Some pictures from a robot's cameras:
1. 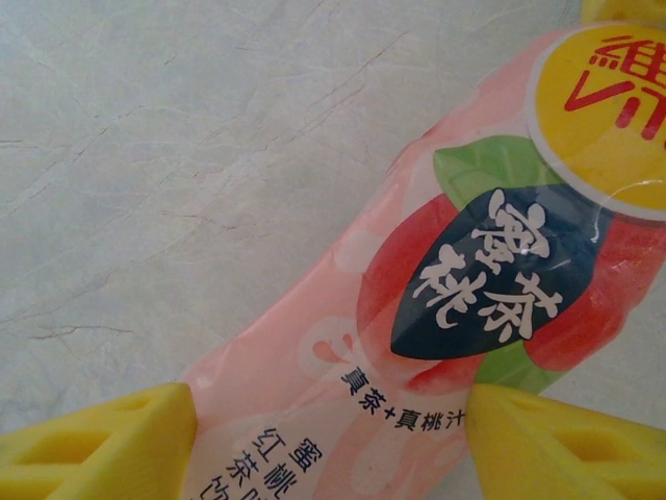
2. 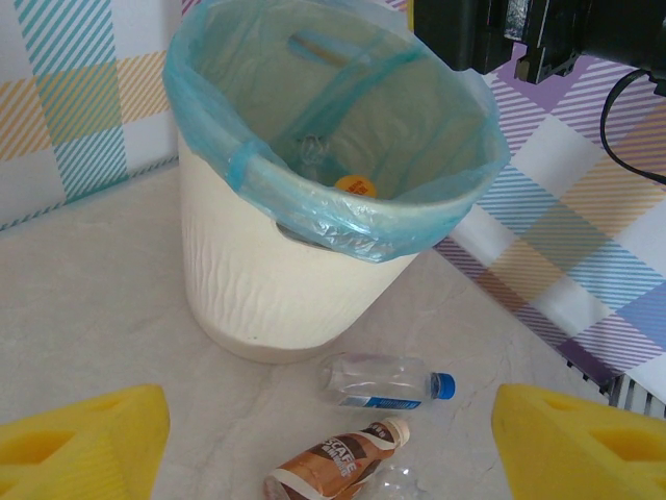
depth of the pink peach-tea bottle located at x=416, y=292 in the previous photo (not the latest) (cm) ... 9
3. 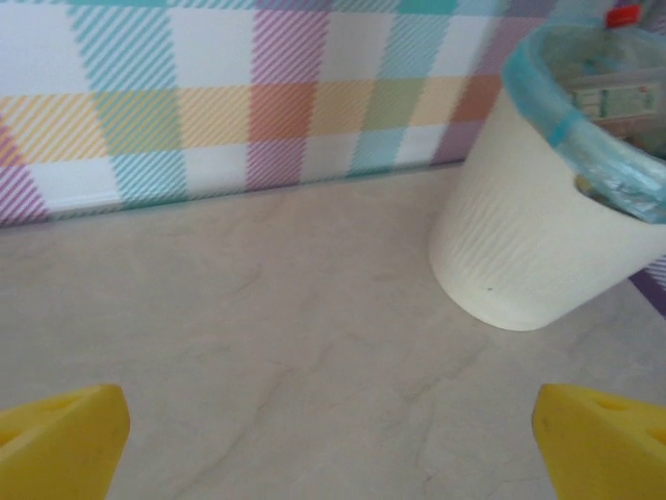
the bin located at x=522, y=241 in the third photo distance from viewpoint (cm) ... 44
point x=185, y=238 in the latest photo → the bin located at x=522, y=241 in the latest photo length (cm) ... 41
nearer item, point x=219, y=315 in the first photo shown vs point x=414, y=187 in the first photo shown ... point x=414, y=187 in the first photo shown
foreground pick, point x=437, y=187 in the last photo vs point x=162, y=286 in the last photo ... point x=162, y=286 in the last photo
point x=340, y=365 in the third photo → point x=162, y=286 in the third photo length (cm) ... 23
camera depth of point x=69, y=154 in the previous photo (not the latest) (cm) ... 49
